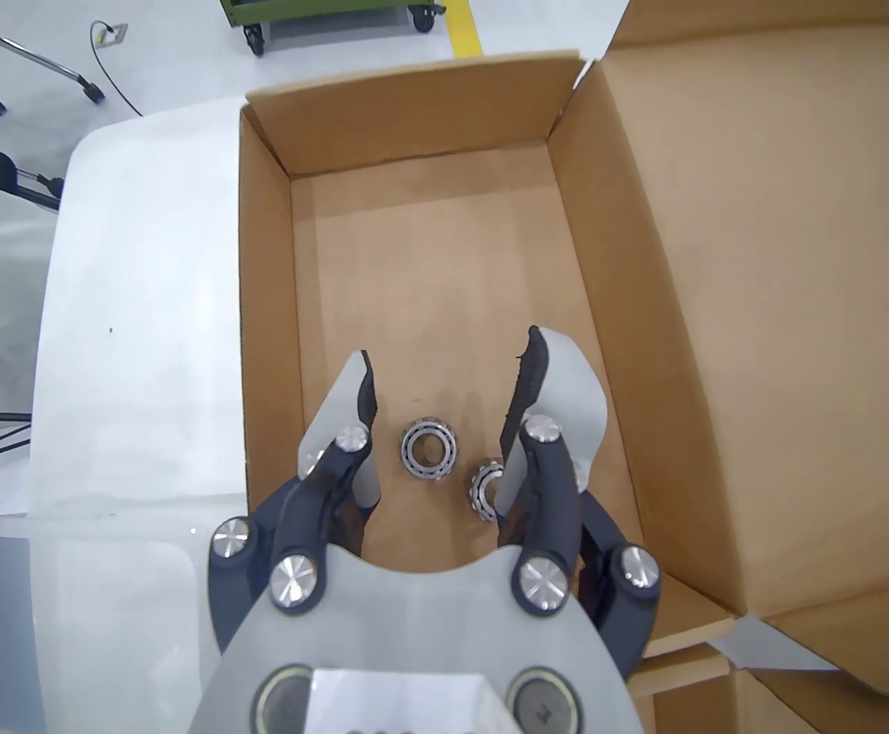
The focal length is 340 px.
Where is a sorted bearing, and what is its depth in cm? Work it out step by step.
Position in the image: (430, 447)
Opposite edges: (429, 417), (429, 479)
Size in the image = 479 - 417 = 62 px
Real size ~ 3.6 cm
Distance from the camera = focal length * real size / size in the image = 340 * 3.6 / 62 = 19.7 cm
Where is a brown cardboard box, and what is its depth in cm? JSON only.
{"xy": [690, 213], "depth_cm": 16.0}
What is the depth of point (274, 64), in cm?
101.3
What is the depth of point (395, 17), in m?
1.052
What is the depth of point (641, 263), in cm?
17.5
